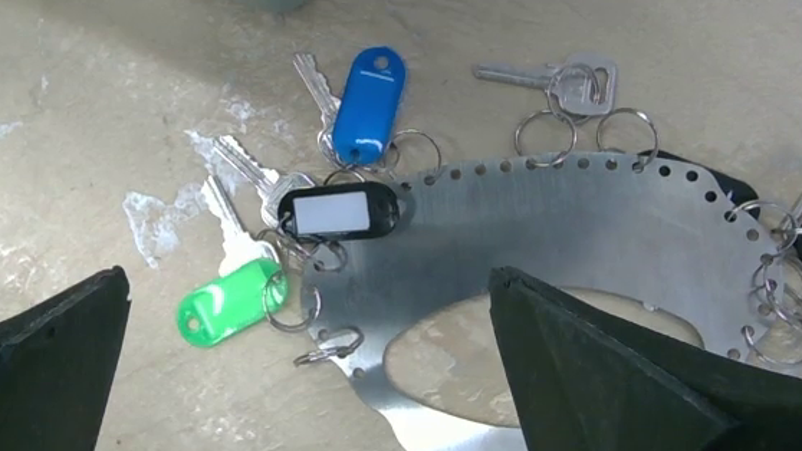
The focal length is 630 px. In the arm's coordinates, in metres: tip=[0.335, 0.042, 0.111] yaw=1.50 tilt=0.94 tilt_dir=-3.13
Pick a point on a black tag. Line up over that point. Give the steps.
Black tag: pixel (344, 211)
Going straight down, the gripper lands at: (341, 246)
Error right in the image ≈ 0.001 m
Error up in the image ≈ 0.014 m
Image right, in the arm's axes = (cos(yaw), sin(yaw)) = (cos(1.50), sin(1.50)) = (0.071, 0.997)
Image up, in the arm's axes = (-sin(yaw), cos(yaw)) = (-0.997, 0.071)
Move = error right × image right + error up × image up = 0.001 × (0.071, 0.997) + 0.014 × (-0.997, 0.071) = (-0.014, 0.002) m
Goal = tip + move = (0.335, 0.042) + (-0.014, 0.002) = (0.321, 0.044) m
Length of the move = √((-0.014)² + 0.002²) = 0.014 m
Already lined up (within 0.02 m)? 0.014 < 0.02, so yes
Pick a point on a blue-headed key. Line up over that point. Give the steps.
Blue-headed key: pixel (374, 86)
Going straight down, the gripper lands at: (341, 246)
Error right in the image ≈ 0.014 m
Error up in the image ≈ 0.063 m
Image right, in the arm's axes = (cos(yaw), sin(yaw)) = (cos(1.50), sin(1.50)) = (0.071, 0.997)
Image up, in the arm's axes = (-sin(yaw), cos(yaw)) = (-0.997, 0.071)
Move = error right × image right + error up × image up = 0.014 × (0.071, 0.997) + 0.063 × (-0.997, 0.071) = (-0.062, 0.018) m
Goal = tip + move = (0.335, 0.042) + (-0.062, 0.018) = (0.273, 0.060) m
Length of the move = √((-0.062)² + 0.018²) = 0.065 m
Already lined up (within 0.02 m)? 0.065 ≥ 0.02, so no
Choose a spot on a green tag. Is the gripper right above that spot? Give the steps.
Green tag: pixel (222, 309)
Going straight down, the gripper lands at: (341, 246)
Error right in the image ≈ -0.047 m
Error up in the image ≈ -0.024 m
Image right, in the arm's axes = (cos(yaw), sin(yaw)) = (cos(1.50), sin(1.50)) = (0.071, 0.997)
Image up, in the arm's axes = (-sin(yaw), cos(yaw)) = (-0.997, 0.071)
Move = error right × image right + error up × image up = -0.047 × (0.071, 0.997) + (-0.024) × (-0.997, 0.071) = (0.021, -0.049) m
Goal = tip + move = (0.335, 0.042) + (0.021, -0.049) = (0.356, -0.007) m
Length of the move = √(0.021² + (-0.049)²) = 0.053 m
Lined up (within 0.02 m)? 0.053 ≥ 0.02, so no
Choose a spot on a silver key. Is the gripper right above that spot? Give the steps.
Silver key: pixel (272, 184)
Going straight down, the gripper lands at: (341, 246)
Error right in the image ≈ -0.029 m
Error up in the image ≈ 0.025 m
Image right, in the arm's axes = (cos(yaw), sin(yaw)) = (cos(1.50), sin(1.50)) = (0.071, 0.997)
Image up, in the arm's axes = (-sin(yaw), cos(yaw)) = (-0.997, 0.071)
Move = error right × image right + error up × image up = -0.029 × (0.071, 0.997) + 0.025 × (-0.997, 0.071) = (-0.027, -0.027) m
Goal = tip + move = (0.335, 0.042) + (-0.027, -0.027) = (0.308, 0.015) m
Length of the move = √((-0.027)² + (-0.027)²) = 0.038 m
Lined up (within 0.02 m)? 0.038 ≥ 0.02, so no
